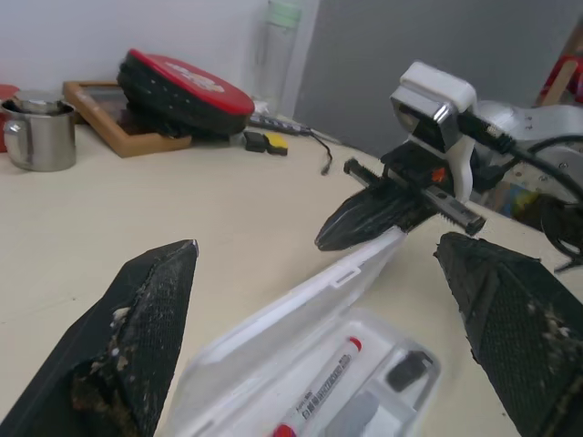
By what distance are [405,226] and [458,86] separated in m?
0.111

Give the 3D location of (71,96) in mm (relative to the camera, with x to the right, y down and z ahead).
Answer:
(-347, -195, 561)

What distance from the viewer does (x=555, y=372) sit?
2.37 inches

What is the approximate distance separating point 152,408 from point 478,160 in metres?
0.294

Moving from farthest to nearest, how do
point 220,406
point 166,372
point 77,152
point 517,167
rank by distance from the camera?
point 77,152 > point 517,167 > point 220,406 > point 166,372

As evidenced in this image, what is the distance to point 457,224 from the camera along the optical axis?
245 millimetres

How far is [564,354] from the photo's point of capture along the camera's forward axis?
60mm

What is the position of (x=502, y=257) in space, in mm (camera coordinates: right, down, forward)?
(46, 8, 78)

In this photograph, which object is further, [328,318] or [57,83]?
[57,83]

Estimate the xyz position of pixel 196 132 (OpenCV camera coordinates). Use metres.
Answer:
(-0.159, -0.147, 0.599)

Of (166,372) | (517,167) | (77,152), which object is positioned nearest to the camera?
(166,372)

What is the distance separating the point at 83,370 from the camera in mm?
55

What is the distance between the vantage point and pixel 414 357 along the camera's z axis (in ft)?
0.953

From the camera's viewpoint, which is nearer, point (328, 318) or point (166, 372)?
point (166, 372)

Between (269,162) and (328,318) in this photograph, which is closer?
(328,318)

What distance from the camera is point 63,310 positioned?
0.263 metres

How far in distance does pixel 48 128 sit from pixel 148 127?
0.506 feet

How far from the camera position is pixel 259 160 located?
0.617 meters

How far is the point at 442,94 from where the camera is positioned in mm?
218

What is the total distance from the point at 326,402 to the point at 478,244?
0.628ft

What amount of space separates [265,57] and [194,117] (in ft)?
1.171

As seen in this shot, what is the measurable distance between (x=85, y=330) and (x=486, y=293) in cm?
8.0

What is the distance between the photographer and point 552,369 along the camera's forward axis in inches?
2.38
